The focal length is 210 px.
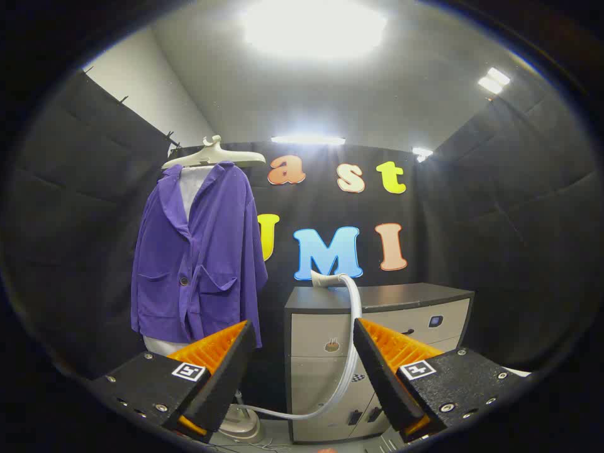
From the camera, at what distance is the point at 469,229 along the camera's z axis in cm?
71.9

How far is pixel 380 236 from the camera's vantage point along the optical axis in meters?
1.052

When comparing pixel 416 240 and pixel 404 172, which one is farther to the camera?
pixel 404 172

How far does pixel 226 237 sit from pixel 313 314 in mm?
298

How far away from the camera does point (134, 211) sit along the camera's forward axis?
0.901 m

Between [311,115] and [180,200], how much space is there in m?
2.797

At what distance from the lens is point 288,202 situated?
3.794 feet

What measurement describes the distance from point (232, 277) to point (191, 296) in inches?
4.61

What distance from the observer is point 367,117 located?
2.515m

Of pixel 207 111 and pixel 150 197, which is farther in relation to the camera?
pixel 207 111

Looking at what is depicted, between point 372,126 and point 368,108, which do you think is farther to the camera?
point 372,126

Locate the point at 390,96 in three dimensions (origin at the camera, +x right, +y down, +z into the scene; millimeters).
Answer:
(1118, -1929, 1951)

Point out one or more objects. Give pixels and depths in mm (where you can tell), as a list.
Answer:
- low cabinet (379, 296): 543 mm
- purple jacket (197, 251): 462 mm
- pale hanger (214, 155)

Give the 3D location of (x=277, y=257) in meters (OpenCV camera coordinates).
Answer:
(-0.125, 0.180, 1.045)

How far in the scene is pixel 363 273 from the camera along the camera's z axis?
99.5 centimetres

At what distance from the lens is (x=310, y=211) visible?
113.6 cm

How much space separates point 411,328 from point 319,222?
0.796 metres

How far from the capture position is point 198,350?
8.4 cm
